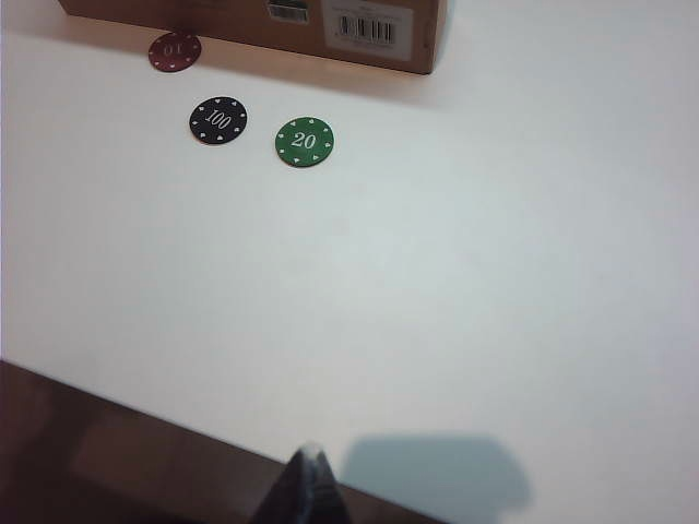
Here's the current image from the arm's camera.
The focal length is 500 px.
To bring the tool in line with the black chip at (218, 120), nudge it left.
In the photo, the green chip at (305, 142) is found to the left of the gripper.
The approach depth from the fingertips to the black chip at (218, 120) is about 27 cm.
